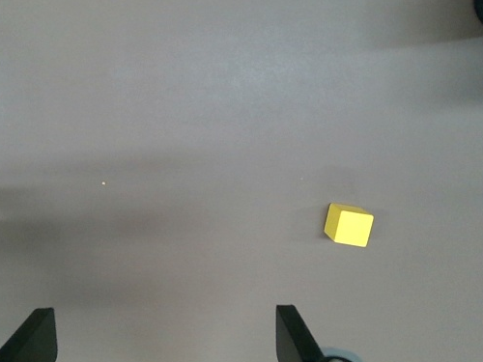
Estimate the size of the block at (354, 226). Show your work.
Actual size ≈ 6.5 cm
Edge pixels: (326, 220), (371, 230)
Size in pixels = √((371 - 326)² + (230 - 220)²) = 46 px
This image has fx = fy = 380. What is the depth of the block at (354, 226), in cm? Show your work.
Distance from the camera = focal length × actual size / size in pixels = 380 × 6.5 / 46 = 53.7 cm
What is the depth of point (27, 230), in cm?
61.1
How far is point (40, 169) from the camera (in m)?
0.592
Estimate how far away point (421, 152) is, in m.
0.572
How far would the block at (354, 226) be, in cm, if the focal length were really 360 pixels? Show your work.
Distance from the camera = focal length × actual size / size in pixels = 360 × 6.5 / 46 = 50.9 cm
